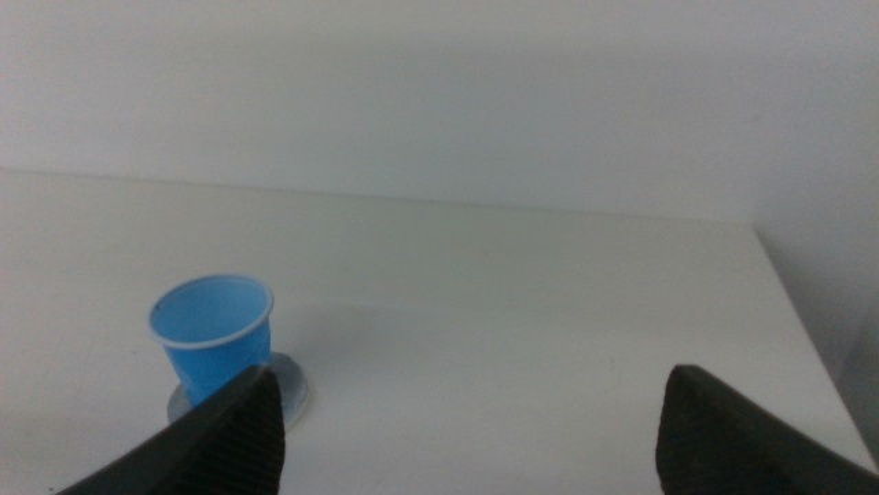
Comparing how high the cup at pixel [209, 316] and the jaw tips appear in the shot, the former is higher.
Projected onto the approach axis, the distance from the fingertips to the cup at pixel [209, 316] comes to 9.7 inches.
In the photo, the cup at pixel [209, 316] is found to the left of the gripper.
